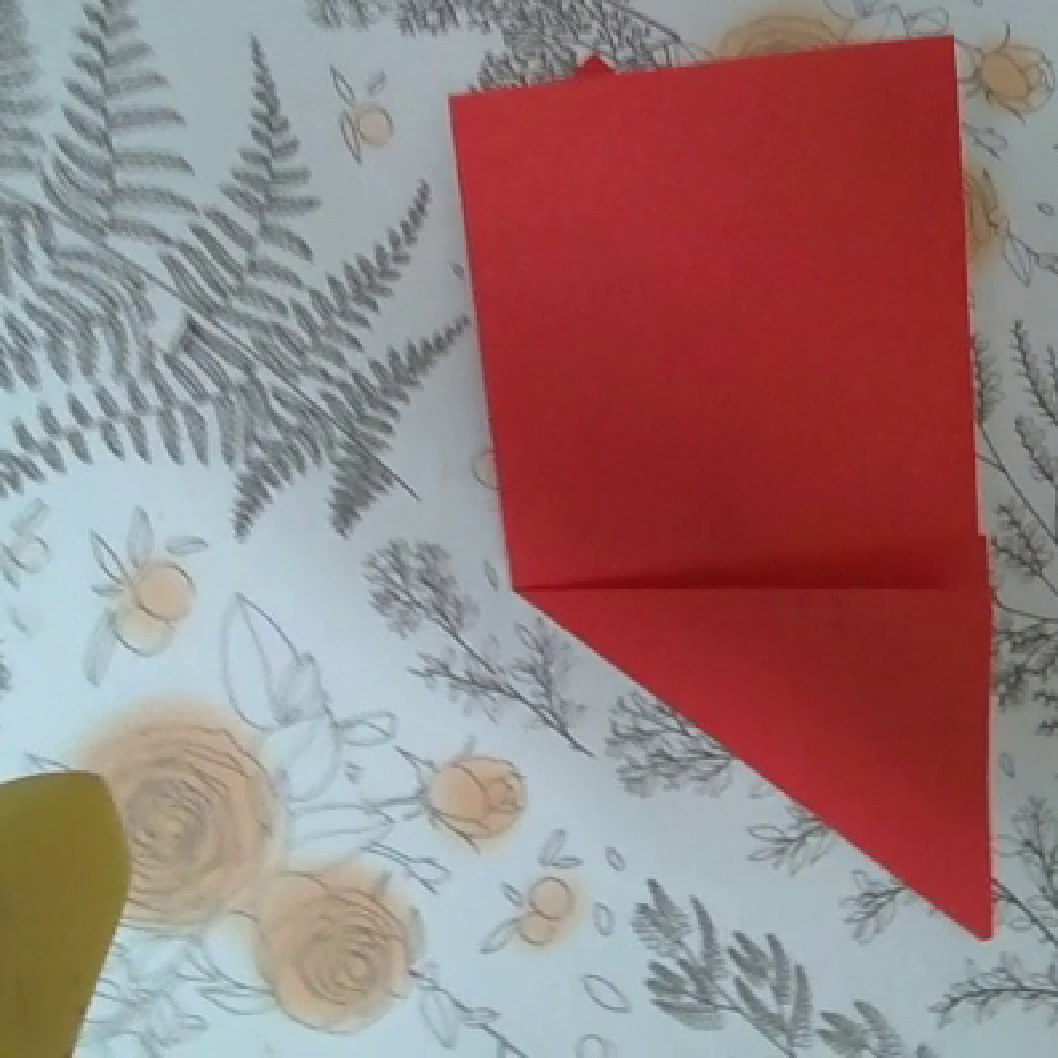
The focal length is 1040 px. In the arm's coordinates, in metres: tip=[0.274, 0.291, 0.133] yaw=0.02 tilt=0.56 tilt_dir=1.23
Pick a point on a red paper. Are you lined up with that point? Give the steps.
Red paper: pixel (734, 446)
Going straight down, the gripper lands at: (499, 642)
Error right in the picture ≈ 0.048 m
Error up in the picture ≈ 0.039 m
Picture right, in the arm's axes = (cos(yaw), sin(yaw)) = (cos(0.02), sin(0.02)) = (1.000, 0.020)
Picture up, in the arm's axes = (-sin(yaw), cos(yaw)) = (-0.020, 1.000)
Move = error right · picture right + error up · picture up = 0.048 · (1.000, 0.020) + 0.039 · (-0.020, 1.000) = (0.047, 0.040) m
Goal = tip + move = (0.274, 0.291) + (0.047, 0.040) = (0.321, 0.331) m
Distance to move = √(0.047² + 0.040²) = 0.062 m
Lined up (within 0.02 m)? 0.062 ≥ 0.02, so no
